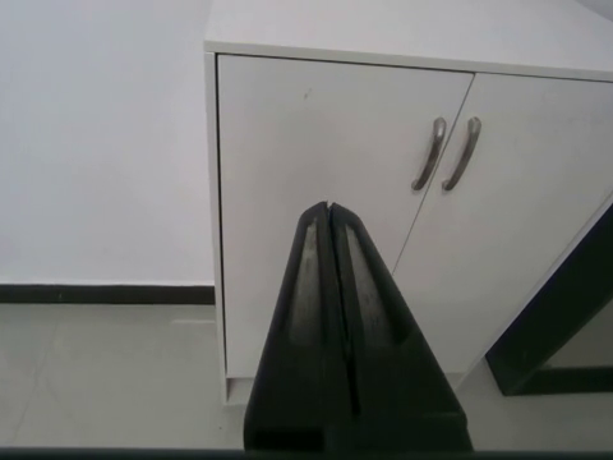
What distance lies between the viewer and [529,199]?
499 mm

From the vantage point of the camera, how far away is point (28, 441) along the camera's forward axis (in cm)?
72.7

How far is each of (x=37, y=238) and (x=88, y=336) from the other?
24.1 centimetres

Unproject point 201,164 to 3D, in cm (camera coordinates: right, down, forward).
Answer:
(-18.5, -11.5, 72.7)

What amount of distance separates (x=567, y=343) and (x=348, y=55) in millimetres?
704

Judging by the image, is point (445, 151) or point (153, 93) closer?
point (445, 151)

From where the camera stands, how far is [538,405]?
0.935m

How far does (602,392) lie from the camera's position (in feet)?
3.211

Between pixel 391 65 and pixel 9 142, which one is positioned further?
pixel 9 142

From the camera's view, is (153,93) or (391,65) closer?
(391,65)

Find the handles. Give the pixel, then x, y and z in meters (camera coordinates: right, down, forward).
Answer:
[466,156], at (0.161, -0.074, 0.427)

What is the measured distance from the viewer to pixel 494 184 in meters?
0.474

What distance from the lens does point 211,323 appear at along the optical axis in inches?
37.70

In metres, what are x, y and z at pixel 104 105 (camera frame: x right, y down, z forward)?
(-0.314, -0.193, 0.638)

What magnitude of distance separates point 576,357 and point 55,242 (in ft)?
3.461

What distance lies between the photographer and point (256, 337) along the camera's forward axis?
634mm

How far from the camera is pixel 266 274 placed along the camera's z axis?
52.7 cm

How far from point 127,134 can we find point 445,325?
602 mm
